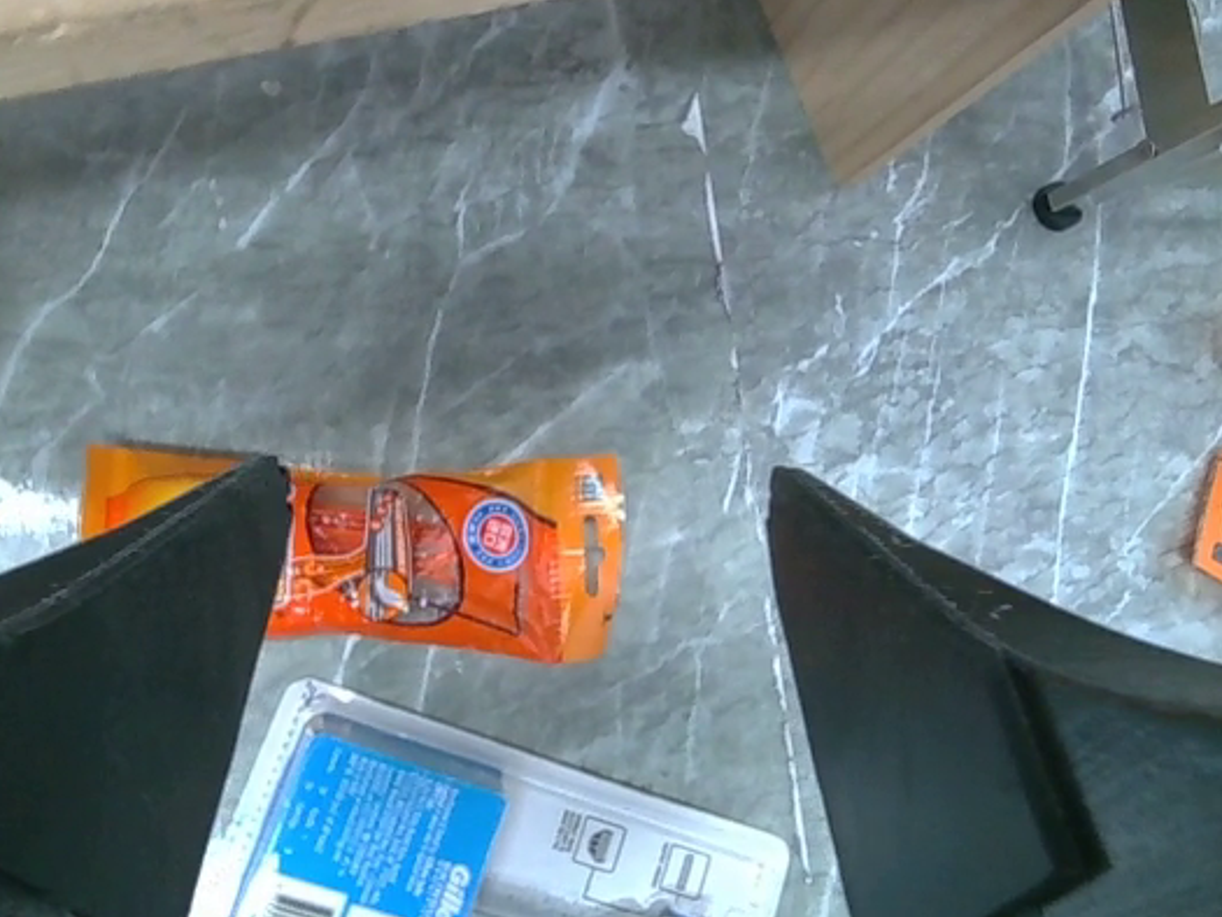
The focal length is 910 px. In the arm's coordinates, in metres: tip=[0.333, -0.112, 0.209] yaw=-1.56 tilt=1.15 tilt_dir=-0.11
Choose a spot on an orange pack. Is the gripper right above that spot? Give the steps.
Orange pack: at (496, 562)
Where the gripper would land: (419, 547)
Gap right in the picture ≈ 0.028 m
Gap up in the picture ≈ -0.004 m
Picture right, in the arm's axes = (cos(yaw), sin(yaw)) = (cos(-1.56), sin(-1.56)) = (0.011, -1.000)
Picture up, in the arm's axes = (-sin(yaw), cos(yaw)) = (1.000, 0.011)
Move = gap right × picture right + gap up × picture up = 0.028 × (0.011, -1.000) + (-0.004) × (1.000, 0.011) = (-0.004, -0.028) m
Target = tip + move = (0.333, -0.112) + (-0.004, -0.028) = (0.329, -0.140) m
Length of the move = √((-0.004)² + (-0.028)²) = 0.028 m
Lined up (within 0.02 m)? 0.028 ≥ 0.02, so no
